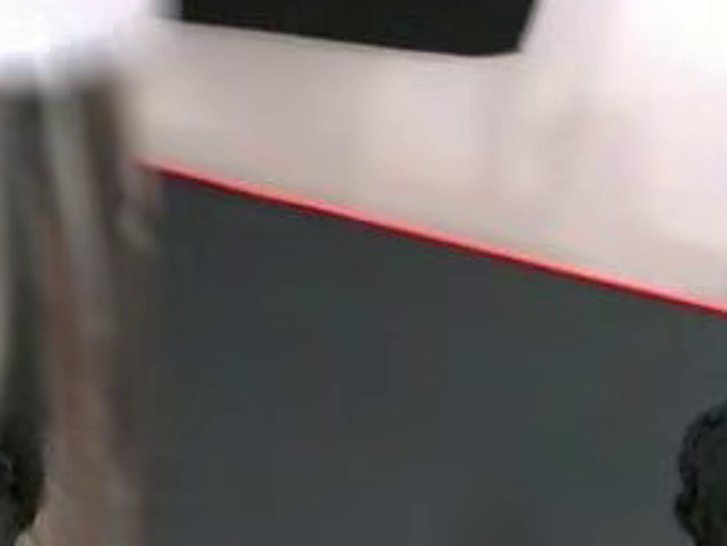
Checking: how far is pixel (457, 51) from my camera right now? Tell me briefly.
The estimated depth of pixel (457, 51) from the camera is 59.0 centimetres.
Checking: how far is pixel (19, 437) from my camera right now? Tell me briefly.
The estimated depth of pixel (19, 437) from the camera is 9.4 centimetres.
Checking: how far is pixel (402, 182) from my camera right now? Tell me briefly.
The estimated depth of pixel (402, 182) from the camera is 74.2 centimetres.
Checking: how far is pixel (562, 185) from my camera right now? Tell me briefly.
The estimated depth of pixel (562, 185) from the camera is 73.6 centimetres.
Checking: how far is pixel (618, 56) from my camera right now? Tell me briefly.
The estimated depth of pixel (618, 56) from the camera is 63.8 centimetres.
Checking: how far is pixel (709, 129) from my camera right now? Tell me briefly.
The estimated depth of pixel (709, 129) from the camera is 68.6 centimetres.
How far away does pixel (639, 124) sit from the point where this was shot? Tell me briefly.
Relative to the camera, pixel (639, 124) sits at a depth of 68.5 centimetres.
